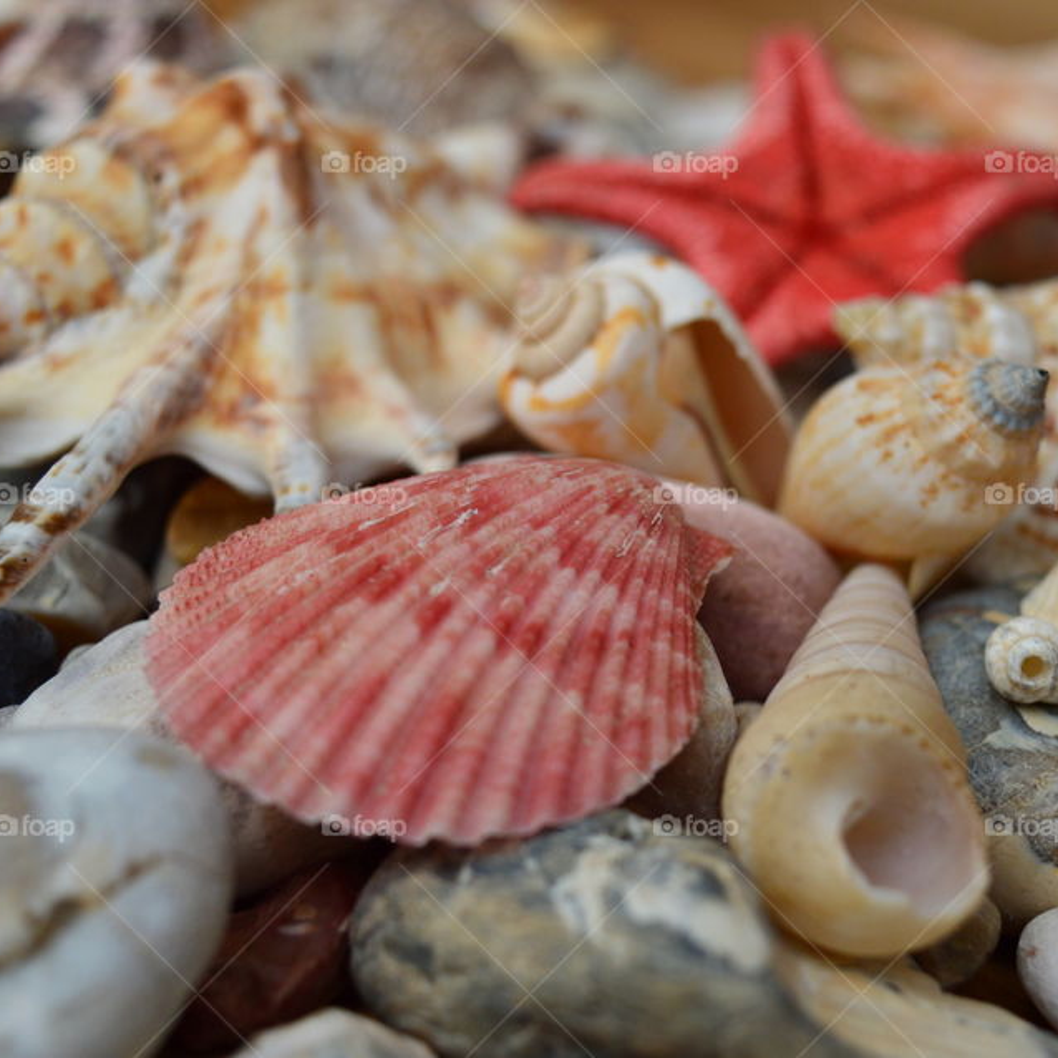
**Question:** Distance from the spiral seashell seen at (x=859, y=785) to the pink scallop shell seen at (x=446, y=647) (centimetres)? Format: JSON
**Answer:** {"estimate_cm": 3.1}

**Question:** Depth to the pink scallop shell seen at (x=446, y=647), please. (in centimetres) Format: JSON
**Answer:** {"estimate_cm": 12.1}

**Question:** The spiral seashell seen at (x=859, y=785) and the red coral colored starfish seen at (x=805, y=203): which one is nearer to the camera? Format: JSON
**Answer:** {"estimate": "spiral seashell"}

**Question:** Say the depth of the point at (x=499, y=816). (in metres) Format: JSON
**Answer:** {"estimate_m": 0.112}

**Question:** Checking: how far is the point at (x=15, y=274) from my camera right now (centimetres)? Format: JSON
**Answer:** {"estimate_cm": 15.3}

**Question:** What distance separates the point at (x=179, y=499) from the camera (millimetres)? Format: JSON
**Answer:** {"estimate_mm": 160}

